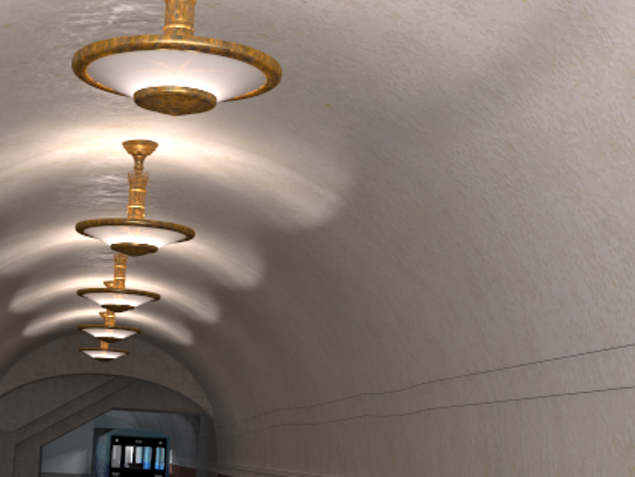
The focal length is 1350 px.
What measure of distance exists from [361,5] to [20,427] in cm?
2461

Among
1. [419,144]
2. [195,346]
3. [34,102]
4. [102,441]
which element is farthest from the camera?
[102,441]

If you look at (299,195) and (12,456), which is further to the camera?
(12,456)

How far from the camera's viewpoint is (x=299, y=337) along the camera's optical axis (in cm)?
1678

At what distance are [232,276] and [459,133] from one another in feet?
29.3

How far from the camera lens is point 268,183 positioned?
1182 cm

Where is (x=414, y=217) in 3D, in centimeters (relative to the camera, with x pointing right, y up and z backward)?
(70, 15, -1008)

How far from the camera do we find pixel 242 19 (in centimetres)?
805

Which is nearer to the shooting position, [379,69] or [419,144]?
[379,69]

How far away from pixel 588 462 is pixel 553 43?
315 cm

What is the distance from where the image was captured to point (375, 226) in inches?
433

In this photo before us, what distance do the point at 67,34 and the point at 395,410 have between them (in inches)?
255

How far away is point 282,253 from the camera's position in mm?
14088

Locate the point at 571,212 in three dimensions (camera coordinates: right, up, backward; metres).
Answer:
(1.40, 0.13, -7.80)

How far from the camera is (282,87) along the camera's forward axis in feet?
30.1

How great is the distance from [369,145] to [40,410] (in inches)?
885

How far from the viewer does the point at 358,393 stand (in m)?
15.0

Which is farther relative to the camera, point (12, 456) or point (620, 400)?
point (12, 456)

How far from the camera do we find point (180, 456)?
139ft

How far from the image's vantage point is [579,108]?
22.8 ft

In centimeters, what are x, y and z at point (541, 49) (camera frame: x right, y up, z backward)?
(105, 89, -675)

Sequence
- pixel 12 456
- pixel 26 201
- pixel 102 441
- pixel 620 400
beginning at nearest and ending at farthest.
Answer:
pixel 620 400 < pixel 26 201 < pixel 12 456 < pixel 102 441

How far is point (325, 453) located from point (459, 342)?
7073 mm
